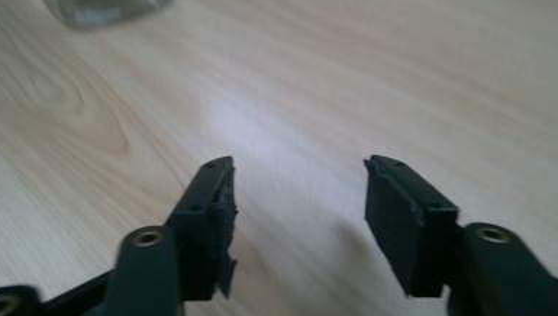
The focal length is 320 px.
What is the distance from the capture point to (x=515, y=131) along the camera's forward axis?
5.65 inches

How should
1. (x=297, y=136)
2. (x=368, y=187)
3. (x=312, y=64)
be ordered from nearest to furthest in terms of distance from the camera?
(x=368, y=187), (x=297, y=136), (x=312, y=64)

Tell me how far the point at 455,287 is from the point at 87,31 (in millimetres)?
213

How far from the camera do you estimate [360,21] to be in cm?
18.6

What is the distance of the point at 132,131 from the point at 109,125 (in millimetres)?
12

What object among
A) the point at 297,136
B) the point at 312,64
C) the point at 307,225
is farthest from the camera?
the point at 312,64

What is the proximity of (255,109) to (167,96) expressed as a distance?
44 mm

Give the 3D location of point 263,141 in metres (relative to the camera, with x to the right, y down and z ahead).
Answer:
(-0.007, -0.007, 0.140)

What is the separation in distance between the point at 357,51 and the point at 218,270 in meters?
0.142

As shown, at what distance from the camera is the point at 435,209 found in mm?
65

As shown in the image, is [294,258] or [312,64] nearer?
[294,258]

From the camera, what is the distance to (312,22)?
0.185 meters

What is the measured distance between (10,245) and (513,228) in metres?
0.188

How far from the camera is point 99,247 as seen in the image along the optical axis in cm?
11.4

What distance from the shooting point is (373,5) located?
0.195m

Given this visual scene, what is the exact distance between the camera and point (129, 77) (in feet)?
0.526

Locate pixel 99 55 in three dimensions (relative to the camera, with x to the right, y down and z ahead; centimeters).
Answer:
(-9.8, -5.6, 17.0)

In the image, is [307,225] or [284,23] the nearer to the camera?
[307,225]

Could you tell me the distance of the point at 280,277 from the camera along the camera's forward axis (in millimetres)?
109

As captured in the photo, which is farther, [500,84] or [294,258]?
[500,84]

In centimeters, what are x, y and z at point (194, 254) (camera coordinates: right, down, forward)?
(-1.8, 2.1, 6.8)

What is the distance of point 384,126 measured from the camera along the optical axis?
0.474ft
